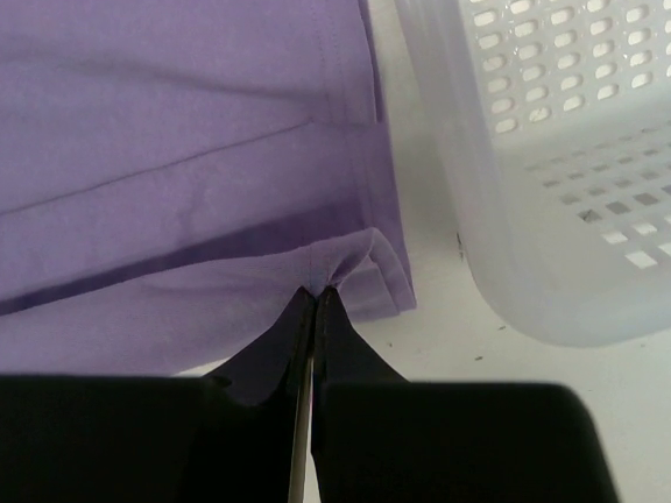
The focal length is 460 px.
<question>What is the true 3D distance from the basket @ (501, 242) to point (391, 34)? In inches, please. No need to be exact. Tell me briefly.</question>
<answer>Straight line: 5 inches.</answer>
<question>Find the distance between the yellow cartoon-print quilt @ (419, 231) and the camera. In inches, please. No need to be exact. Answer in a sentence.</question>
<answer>I can't spot any yellow cartoon-print quilt.</answer>
